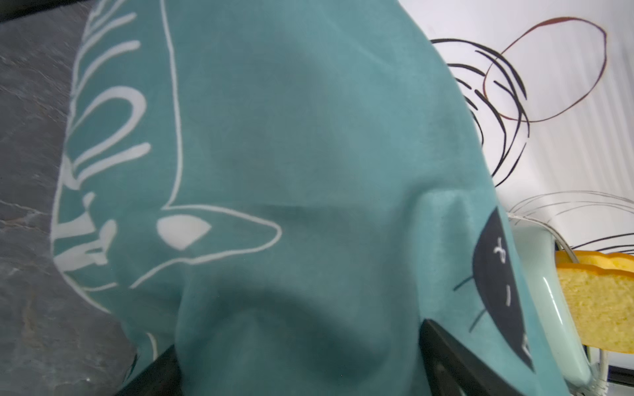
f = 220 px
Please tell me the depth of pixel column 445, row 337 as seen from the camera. 7.9 cm.
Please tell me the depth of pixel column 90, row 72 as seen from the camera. 9.3 cm.
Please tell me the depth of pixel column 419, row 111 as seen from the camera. 11.5 cm.
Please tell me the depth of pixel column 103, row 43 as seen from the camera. 9.5 cm.
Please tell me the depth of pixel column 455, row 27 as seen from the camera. 28.3 cm.
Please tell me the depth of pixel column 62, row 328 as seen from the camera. 13.9 cm.
